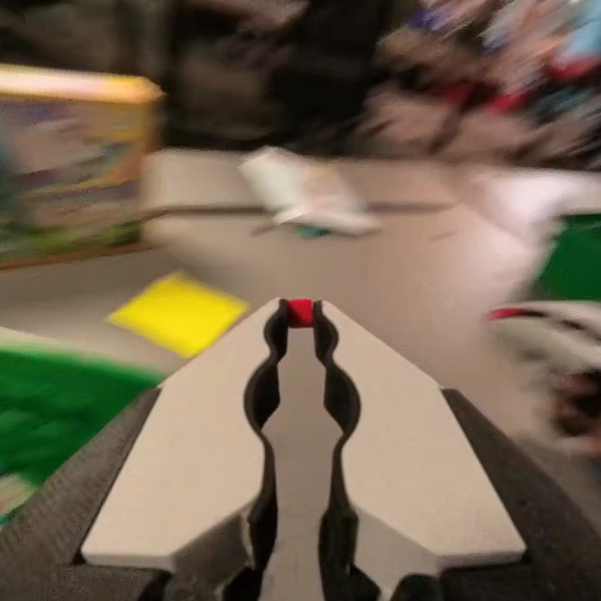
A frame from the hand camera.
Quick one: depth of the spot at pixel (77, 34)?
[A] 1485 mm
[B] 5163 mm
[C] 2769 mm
[C] 2769 mm
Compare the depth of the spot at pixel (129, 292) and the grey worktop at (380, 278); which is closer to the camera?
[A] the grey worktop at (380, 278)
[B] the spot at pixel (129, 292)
[B] the spot at pixel (129, 292)
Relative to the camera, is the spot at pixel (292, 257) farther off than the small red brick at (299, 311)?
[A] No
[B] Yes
[B] Yes
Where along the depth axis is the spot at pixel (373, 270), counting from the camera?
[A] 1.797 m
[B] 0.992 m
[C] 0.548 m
[C] 0.548 m
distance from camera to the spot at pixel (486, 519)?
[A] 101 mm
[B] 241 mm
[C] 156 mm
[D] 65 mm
[D] 65 mm
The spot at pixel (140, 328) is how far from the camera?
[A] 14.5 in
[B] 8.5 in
[A] 14.5 in
